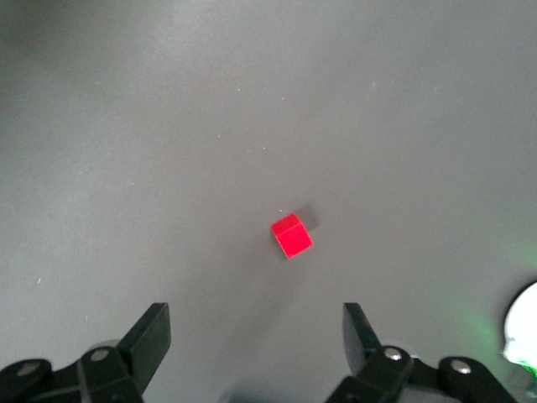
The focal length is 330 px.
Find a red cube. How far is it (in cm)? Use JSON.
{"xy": [289, 230], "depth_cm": 38.3}
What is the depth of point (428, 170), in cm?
44.2
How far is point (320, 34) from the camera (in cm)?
36.8
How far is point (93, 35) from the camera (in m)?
0.323
